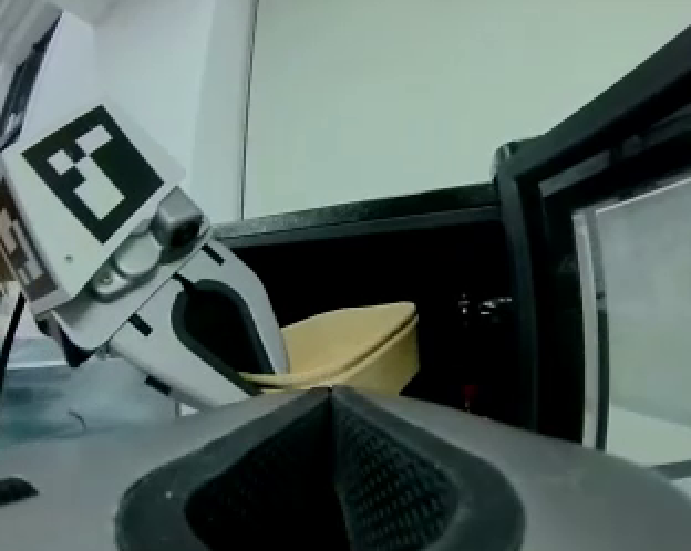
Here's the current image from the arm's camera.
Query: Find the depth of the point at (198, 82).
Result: about 0.985 metres
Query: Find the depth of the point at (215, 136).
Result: about 1.040 metres
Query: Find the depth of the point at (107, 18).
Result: about 1.435 metres
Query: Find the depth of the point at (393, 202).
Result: about 0.291 metres
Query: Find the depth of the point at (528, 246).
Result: about 0.186 metres
